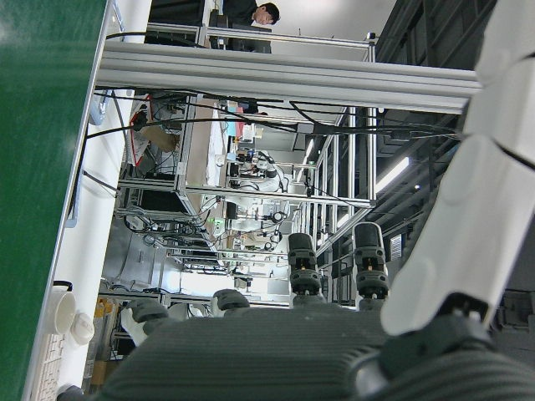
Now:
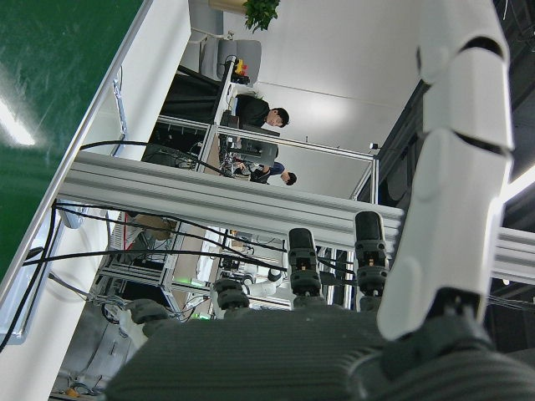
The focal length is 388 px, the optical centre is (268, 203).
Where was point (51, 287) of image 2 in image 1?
[86, 184]
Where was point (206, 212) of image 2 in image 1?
[214, 82]
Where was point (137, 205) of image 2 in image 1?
[156, 82]
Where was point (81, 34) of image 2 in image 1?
out of view
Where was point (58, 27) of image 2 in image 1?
out of view
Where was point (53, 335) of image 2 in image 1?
[95, 225]
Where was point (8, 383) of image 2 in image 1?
[69, 260]
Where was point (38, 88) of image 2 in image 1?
out of view
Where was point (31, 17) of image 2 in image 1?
out of view
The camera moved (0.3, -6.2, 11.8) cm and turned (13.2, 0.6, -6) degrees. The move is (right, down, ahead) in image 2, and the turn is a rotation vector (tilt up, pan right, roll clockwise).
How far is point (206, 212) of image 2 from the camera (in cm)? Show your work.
Same point in image 1: (214, 82)
Lens distortion: small
Corrected for the turn = (214, 82) rotated by (-13.2, -0.6, 6) degrees = (220, 170)
Shift in y = 170 - 212 = -42 px
Pixels from centre = 170 - 203 = -33 px
Depth = (focal length * move down - pixels from centre * move ahead) / shift = (388 * (-6.2) - (-33) * 11.8) / (-42) = (-2405.6 - (-389.4)) / (-42) = -2016.2 / (-42) = 48.0 cm
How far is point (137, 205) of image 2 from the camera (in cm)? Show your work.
Same point in image 1: (156, 82)
Lens distortion: small
Corrected for the turn = (156, 82) rotated by (-13.2, -0.6, 6) degrees = (165, 164)
Shift in y = 164 - 205 = -41 px
Pixels from centre = 164 - 203 = -39 px
Depth = (focal length * move down - pixels from centre * move ahead) / shift = (388 * (-6.2) - (-39) * 11.8) / (-41) = (-2405.6 - (-460.2)) / (-41) = -1945.4 / (-41) = 47.4 cm
